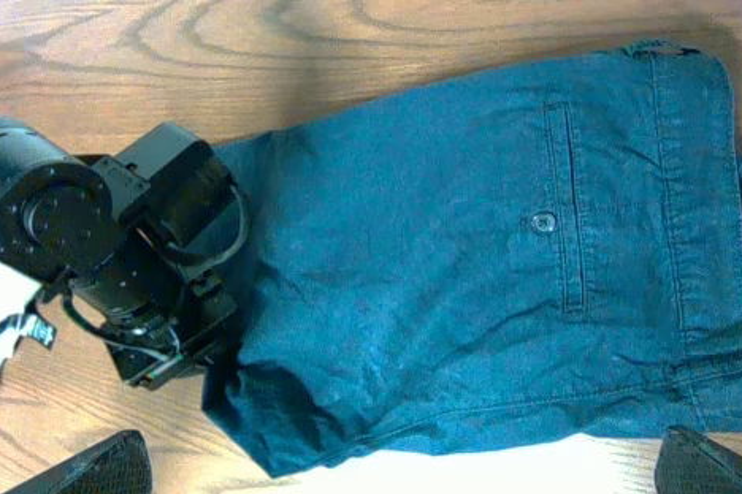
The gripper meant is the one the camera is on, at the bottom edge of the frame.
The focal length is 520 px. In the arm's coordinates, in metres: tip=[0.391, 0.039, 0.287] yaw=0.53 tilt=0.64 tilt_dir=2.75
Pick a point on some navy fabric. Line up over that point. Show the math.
Navy fabric: at (504, 279)
Where the gripper would land: (569, 360)
Error right in the picture ≈ -0.043 m
Error up in the picture ≈ 0.055 m
Picture right, in the arm's axes = (cos(yaw), sin(yaw)) = (cos(0.53), sin(0.53)) = (0.863, 0.506)
Picture up, in the arm's axes = (-sin(yaw), cos(yaw)) = (-0.506, 0.863)
Move = error right × picture right + error up × picture up = -0.043 × (0.863, 0.506) + 0.055 × (-0.506, 0.863) = (-0.065, 0.026) m
New position = tip + move = (0.391, 0.039) + (-0.065, 0.026) = (0.326, 0.065) m
Length of the move = √((-0.065)² + 0.026²) = 0.070 m
Lined up already (within 0.02 m)? 0.070 ≥ 0.02, so no
